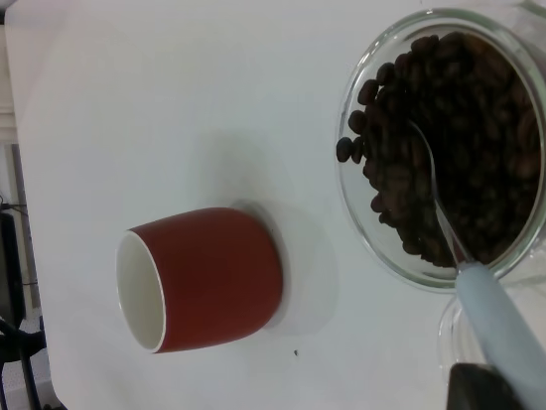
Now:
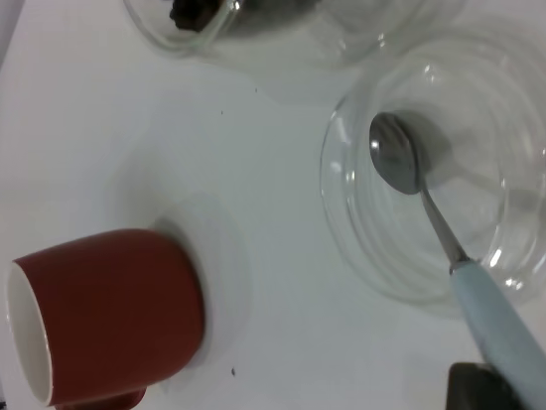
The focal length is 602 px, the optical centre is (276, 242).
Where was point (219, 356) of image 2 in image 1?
[287, 332]
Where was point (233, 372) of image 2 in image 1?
[296, 353]
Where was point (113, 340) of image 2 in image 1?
[215, 318]
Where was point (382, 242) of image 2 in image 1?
[471, 350]
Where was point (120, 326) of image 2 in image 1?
[222, 308]
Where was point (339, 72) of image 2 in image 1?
hidden
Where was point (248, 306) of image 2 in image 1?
[328, 316]
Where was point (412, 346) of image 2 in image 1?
out of view
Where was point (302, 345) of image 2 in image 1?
[370, 370]
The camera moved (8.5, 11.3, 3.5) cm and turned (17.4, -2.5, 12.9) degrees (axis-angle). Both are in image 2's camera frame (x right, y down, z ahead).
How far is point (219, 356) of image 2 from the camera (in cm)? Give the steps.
In image 1: (287, 332)
Lens distortion: small
Corrected for the turn = (287, 332) rotated by (-17.4, 2.5, -12.9) degrees = (360, 525)
Disparity in y = 525 - 356 = 169 px
Pixels from centre = 525 - 242 = 283 px
Depth = (focal length · move down - pixels from centre · move ahead) / disparity = (602 · 11.3 - 283 · 3.5) / 169 = (6802.6 - 990.5) / 169 = 5812.1 / 169 = 34.4 cm
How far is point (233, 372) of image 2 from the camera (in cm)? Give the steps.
In image 1: (296, 353)
Lens distortion: small
Corrected for the turn = (296, 353) rotated by (-17.4, 2.5, -12.9) degrees = (375, 547)
Disparity in y = 547 - 372 = 175 px
Pixels from centre = 547 - 242 = 305 px
Depth = (focal length · move down - pixels from centre · move ahead) / disparity = (602 · 11.3 - 305 · 3.5) / 175 = (6802.6 - 1067.5) / 175 = 5735.1 / 175 = 32.8 cm
